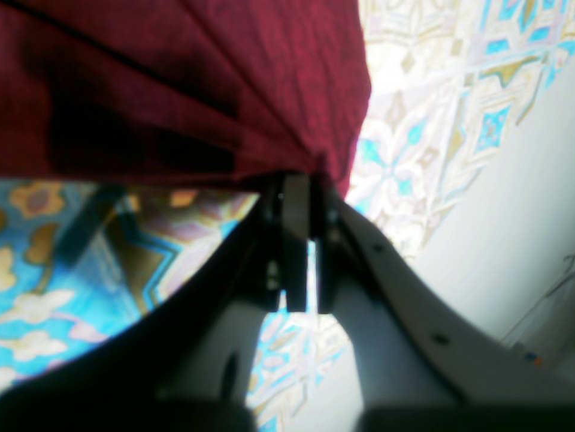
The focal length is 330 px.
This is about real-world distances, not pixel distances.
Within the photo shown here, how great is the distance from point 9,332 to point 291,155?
111 millimetres

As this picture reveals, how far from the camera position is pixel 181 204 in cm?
12.0

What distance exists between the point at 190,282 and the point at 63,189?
0.185ft

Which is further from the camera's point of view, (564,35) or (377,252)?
(564,35)

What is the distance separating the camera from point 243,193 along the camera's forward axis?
0.420 ft

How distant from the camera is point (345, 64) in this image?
11.7cm

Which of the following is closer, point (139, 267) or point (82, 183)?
point (82, 183)

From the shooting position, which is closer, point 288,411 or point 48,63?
point 48,63

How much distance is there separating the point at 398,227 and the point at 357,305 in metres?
0.130

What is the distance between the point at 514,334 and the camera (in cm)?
54.0

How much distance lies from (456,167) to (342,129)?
4.45 inches

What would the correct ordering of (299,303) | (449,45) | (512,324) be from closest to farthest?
1. (299,303)
2. (449,45)
3. (512,324)

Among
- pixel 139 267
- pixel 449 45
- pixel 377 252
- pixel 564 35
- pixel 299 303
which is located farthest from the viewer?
pixel 564 35

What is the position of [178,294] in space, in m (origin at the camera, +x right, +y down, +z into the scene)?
(-0.022, 0.016, 0.069)

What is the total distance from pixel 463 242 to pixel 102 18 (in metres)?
0.270

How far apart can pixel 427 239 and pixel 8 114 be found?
22.4 cm

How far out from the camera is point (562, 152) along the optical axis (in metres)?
0.288

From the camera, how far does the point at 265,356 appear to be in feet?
0.627

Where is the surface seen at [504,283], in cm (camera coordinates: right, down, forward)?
(26.0, 8.1, 37.9)

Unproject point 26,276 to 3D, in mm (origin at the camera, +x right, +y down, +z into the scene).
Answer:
(-81, 19, 105)

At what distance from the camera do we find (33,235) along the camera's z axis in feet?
0.331

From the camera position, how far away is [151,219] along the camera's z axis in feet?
0.385

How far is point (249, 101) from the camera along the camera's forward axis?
107 mm
